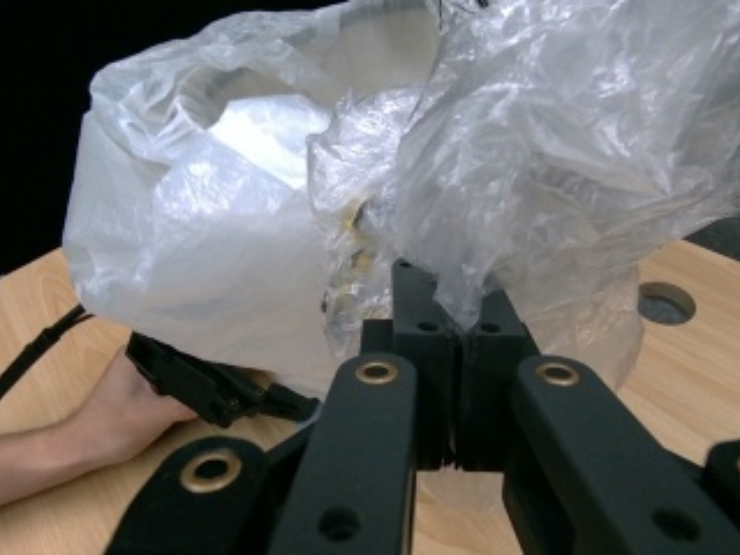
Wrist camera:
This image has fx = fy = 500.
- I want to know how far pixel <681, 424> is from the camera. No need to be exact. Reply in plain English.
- The estimated depth of pixel <681, 424> from the camera is 13 in.
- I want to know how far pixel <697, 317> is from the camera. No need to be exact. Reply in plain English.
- The estimated depth of pixel <697, 317> from the camera is 15 in.
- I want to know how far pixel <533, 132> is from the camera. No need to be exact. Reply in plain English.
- The estimated depth of pixel <533, 132> from the camera is 4 in.
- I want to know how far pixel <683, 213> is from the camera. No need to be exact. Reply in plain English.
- The estimated depth of pixel <683, 213> from the camera is 4 in.
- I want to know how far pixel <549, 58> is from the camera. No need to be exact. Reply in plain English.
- The estimated depth of pixel <549, 58> from the camera is 4 in.
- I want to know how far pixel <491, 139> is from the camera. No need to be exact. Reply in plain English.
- The estimated depth of pixel <491, 139> from the camera is 4 in.
